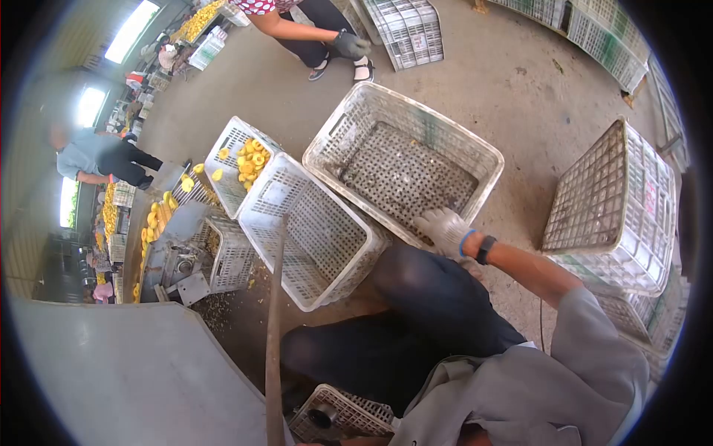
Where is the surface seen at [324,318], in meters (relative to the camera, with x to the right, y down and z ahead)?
(-0.109, 0.415, 0.954)

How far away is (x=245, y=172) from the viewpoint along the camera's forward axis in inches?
46.10

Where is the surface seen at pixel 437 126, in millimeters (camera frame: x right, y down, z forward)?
(274, -303, 622)

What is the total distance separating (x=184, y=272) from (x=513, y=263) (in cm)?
114.5

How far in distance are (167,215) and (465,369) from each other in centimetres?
126.8

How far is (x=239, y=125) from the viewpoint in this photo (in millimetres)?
1104

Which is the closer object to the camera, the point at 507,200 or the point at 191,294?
the point at 507,200

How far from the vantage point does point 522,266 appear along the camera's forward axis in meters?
0.322

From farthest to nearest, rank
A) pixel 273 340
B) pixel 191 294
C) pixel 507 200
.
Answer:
pixel 191 294 → pixel 507 200 → pixel 273 340

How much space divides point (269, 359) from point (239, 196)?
0.975 metres

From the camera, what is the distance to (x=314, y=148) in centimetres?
69.9

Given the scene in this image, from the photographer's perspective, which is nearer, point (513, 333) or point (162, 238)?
point (513, 333)

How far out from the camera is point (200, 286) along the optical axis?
0.829 meters

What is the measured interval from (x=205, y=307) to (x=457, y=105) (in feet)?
6.317

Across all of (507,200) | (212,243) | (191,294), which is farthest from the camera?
(212,243)

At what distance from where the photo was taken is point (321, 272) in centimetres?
96.8

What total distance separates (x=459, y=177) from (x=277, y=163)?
70.5cm

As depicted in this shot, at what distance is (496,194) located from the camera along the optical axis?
2.428 feet

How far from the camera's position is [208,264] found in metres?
1.209

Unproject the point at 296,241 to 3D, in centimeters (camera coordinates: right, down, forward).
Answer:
(-24.8, 7.9, 105.9)

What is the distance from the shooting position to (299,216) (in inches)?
41.64

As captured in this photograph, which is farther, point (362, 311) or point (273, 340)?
point (362, 311)

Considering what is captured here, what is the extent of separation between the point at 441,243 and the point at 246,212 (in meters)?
0.756
